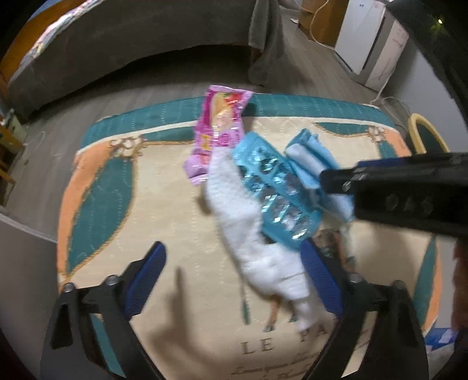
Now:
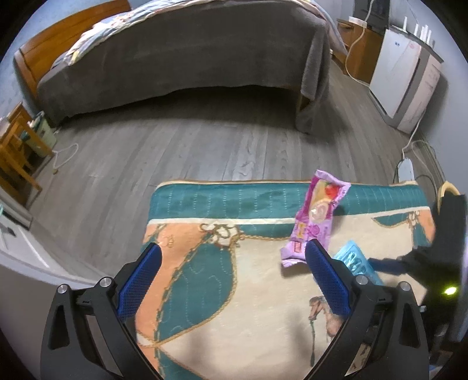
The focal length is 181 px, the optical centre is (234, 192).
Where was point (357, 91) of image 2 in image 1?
[322, 53]
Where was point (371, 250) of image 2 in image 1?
hidden
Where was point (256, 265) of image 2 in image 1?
[157, 173]
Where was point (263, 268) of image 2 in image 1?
[164, 174]
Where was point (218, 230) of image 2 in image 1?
[124, 143]
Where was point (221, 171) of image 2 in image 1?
hidden
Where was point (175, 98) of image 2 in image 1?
[132, 72]
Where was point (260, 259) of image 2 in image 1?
[162, 165]
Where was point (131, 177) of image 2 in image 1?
hidden
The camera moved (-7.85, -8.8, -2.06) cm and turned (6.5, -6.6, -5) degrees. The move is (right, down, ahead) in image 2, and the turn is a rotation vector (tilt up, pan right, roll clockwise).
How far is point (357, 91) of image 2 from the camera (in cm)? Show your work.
Match in image 1: (322, 53)
Lens distortion: too large to triangulate
Depth ≈ 86.2 cm
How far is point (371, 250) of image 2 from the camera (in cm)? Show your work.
Match in image 1: hidden, so can't triangulate
Depth ≈ 18.4 cm
